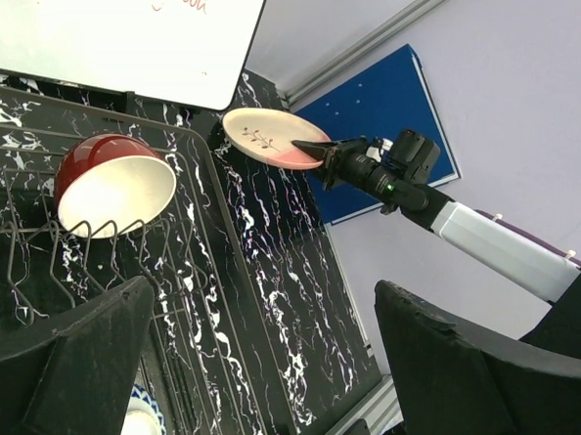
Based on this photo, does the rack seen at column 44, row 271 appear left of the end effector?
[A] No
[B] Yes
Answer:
B
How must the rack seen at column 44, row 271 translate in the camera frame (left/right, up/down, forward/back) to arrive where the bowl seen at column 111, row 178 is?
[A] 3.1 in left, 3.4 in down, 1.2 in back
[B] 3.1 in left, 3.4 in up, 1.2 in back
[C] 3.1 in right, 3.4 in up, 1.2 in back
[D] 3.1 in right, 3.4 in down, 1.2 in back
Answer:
C
